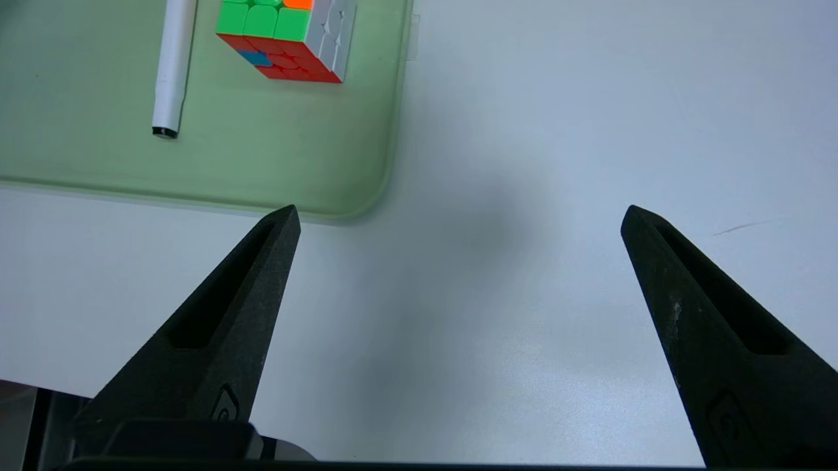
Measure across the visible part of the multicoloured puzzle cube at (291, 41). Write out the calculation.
Real size ≈ 7.4 cm
Edge pixels: (225, 41), (349, 41)
Size in pixels = 349 − 225 = 124 px
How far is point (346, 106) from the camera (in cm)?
27.7
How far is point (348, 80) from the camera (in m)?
0.278
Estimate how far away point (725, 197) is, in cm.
23.5
